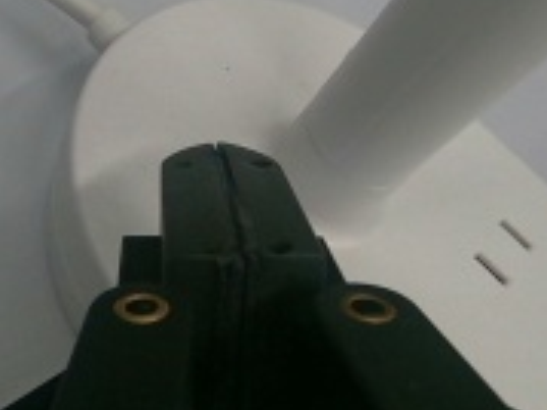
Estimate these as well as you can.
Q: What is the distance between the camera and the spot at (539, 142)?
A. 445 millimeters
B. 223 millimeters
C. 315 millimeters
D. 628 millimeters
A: B
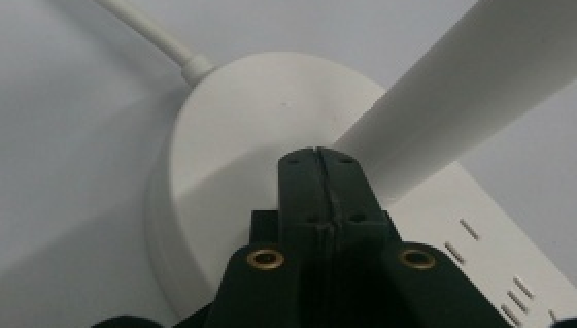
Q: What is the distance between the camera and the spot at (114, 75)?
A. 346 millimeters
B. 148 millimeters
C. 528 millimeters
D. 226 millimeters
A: B
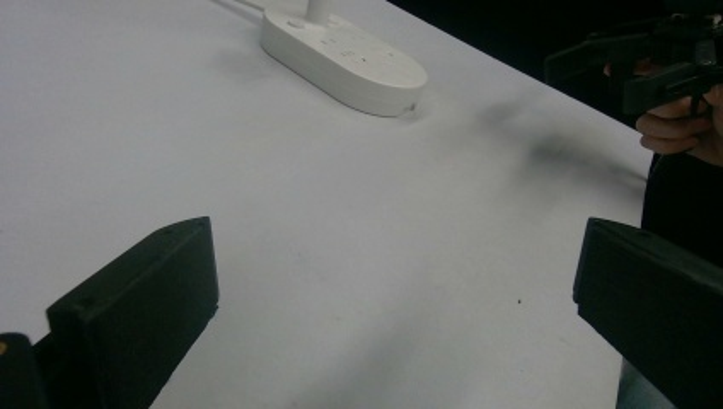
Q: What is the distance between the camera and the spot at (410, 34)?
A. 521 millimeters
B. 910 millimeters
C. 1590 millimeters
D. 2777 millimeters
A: A
